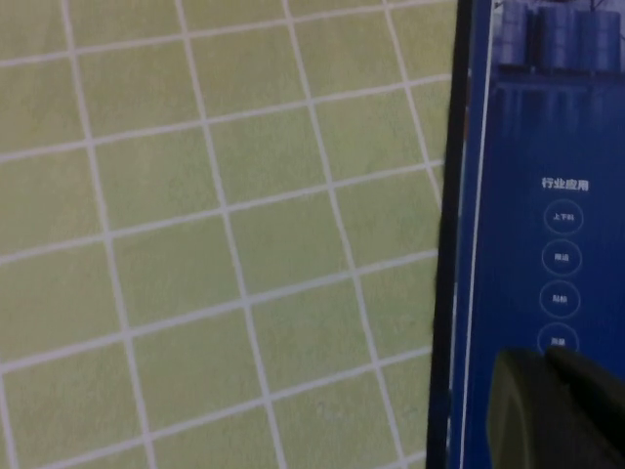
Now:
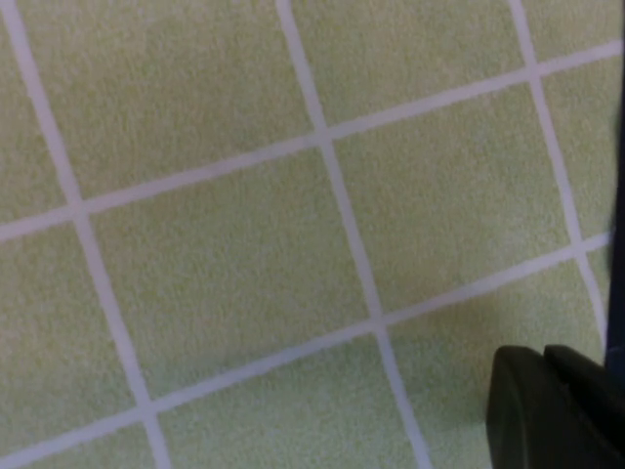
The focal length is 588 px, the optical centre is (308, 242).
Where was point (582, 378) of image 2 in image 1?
on the gripper
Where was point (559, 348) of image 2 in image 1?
on the gripper
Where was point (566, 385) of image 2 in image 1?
on the gripper
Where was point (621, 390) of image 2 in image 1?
on the gripper
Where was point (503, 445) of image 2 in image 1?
on the gripper
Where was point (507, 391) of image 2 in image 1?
on the gripper
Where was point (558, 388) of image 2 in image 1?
on the gripper
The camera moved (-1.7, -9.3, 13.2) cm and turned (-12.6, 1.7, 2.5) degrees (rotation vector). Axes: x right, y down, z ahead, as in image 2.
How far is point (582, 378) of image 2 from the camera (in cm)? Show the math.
Same point in image 1: it moves with the camera, so can't triangulate
Depth ~ 9.6 cm
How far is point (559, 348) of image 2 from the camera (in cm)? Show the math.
Same point in image 1: it moves with the camera, so can't triangulate
Depth ~ 11.1 cm
